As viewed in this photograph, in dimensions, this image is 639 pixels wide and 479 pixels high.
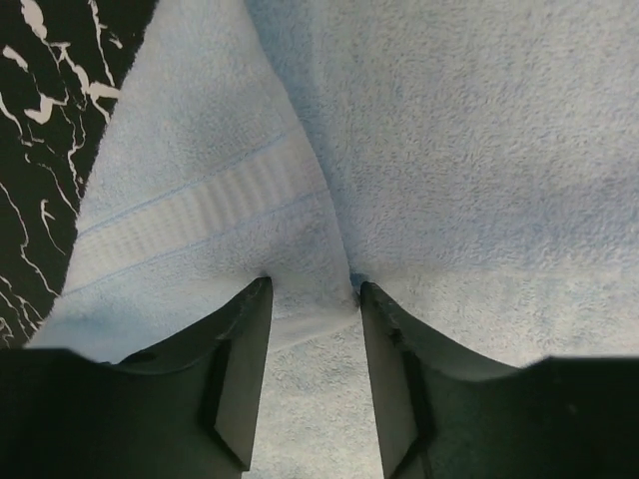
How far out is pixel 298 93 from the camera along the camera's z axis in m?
0.133

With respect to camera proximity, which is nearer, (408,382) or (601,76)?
(408,382)

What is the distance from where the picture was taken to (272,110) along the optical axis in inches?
5.35

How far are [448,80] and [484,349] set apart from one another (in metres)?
0.104

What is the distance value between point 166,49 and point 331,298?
0.110 m

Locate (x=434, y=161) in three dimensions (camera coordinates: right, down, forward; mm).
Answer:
(39, -28, 133)

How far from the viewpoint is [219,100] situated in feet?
0.453

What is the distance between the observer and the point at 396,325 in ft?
0.320

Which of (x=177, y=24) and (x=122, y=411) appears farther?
(x=177, y=24)

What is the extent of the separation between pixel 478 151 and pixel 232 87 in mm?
87

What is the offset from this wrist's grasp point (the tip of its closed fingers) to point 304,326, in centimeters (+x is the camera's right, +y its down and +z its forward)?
(-0.5, 1.7, 1.8)

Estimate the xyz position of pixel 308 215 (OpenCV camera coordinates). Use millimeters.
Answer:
(-5, -11, 148)

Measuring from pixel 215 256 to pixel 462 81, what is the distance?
11.4 cm

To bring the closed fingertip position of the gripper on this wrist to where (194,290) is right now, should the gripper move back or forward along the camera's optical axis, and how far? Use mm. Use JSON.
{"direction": "forward", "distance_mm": 25}

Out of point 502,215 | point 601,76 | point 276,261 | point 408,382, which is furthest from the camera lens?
point 276,261

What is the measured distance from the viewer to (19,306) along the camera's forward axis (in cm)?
21.2

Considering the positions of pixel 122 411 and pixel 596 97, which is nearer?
pixel 122 411

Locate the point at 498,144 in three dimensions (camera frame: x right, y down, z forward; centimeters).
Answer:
(5.8, -3.2, 12.6)

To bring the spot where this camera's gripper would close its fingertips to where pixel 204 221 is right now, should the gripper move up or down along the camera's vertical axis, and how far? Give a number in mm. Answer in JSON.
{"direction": "up", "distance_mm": 28}

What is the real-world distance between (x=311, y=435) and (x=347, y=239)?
112mm

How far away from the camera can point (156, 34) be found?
0.134 metres

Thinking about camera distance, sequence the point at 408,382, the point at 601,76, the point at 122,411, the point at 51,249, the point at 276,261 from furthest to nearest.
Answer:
the point at 51,249 > the point at 276,261 > the point at 601,76 > the point at 408,382 > the point at 122,411

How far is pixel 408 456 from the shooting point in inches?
2.91

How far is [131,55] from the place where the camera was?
0.142m

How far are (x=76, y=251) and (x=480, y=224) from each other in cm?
17.6

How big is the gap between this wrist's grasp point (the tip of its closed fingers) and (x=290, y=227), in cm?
2.8

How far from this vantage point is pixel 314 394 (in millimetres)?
187
